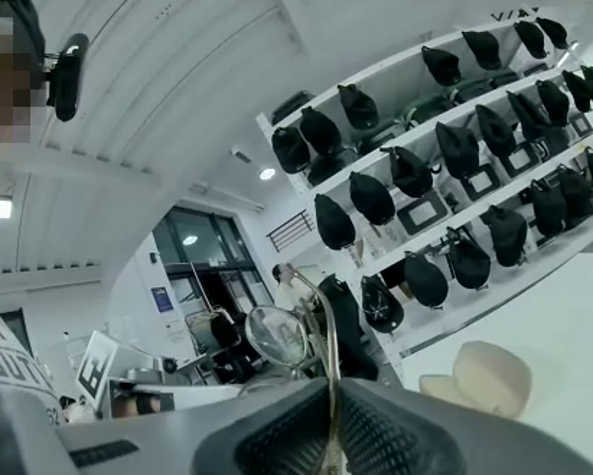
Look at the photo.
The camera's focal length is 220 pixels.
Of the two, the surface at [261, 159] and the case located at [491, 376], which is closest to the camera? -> the case located at [491, 376]
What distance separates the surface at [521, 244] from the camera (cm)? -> 56.9 cm
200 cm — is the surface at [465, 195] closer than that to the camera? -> yes
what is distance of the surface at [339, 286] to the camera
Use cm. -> 140.2 cm
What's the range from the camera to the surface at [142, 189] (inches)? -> 77.7 in
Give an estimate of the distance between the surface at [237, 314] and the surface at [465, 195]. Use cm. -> 465.7 cm
